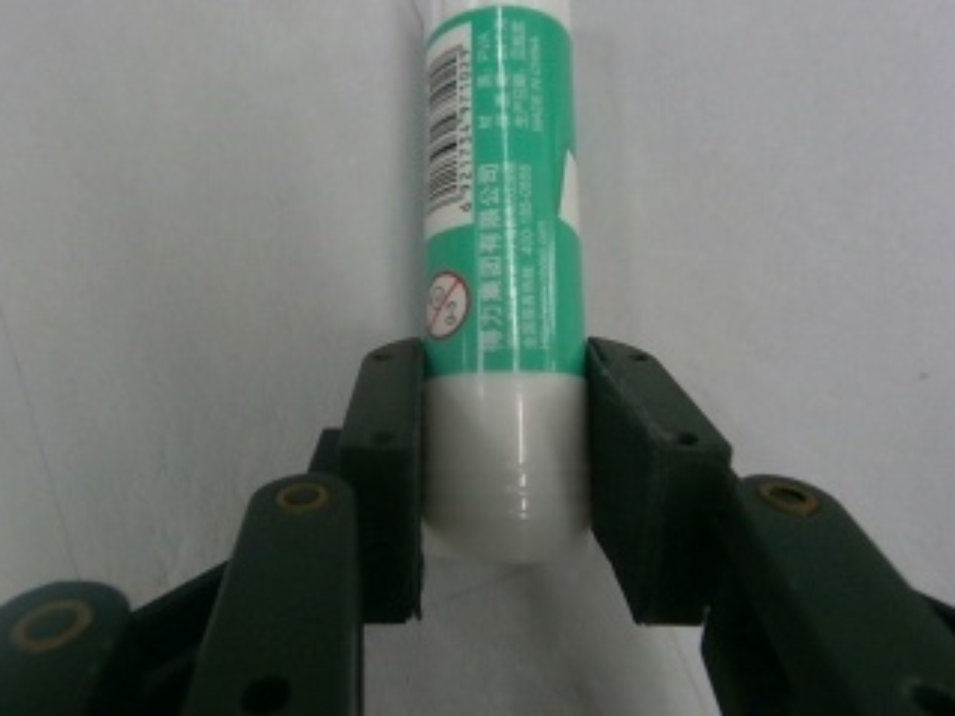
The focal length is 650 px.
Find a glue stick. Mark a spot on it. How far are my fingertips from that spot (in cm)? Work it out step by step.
Where the fingertips would meet: pixel (497, 394), depth ≈ 11.2 cm
Glue stick: pixel (505, 395), depth ≈ 7.6 cm
Ahead = object depth − fingertip depth = 7.6 − 11.2 = -3.6 cm
Right of the fingertips ≈ -0.2 cm
Down from the fingertips ≈ -0.2 cm
Total distance = √(ahead² + right² + down²) = √((-3.6)² + (-0.2)² + (-0.2)²) = 3.6 cm
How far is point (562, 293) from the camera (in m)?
0.081
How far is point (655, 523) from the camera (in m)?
0.067
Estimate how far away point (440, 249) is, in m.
0.082
